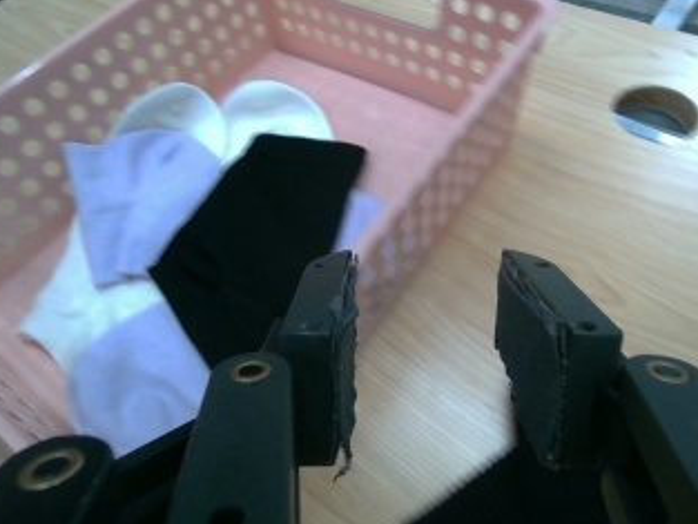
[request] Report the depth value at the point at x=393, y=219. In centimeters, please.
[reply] 17.5cm
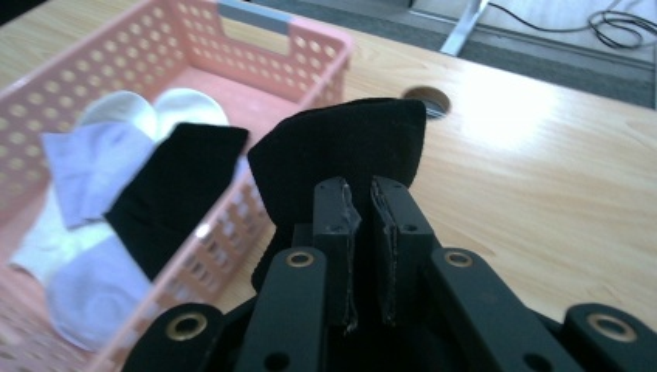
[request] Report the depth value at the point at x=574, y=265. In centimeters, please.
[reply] 24.6cm
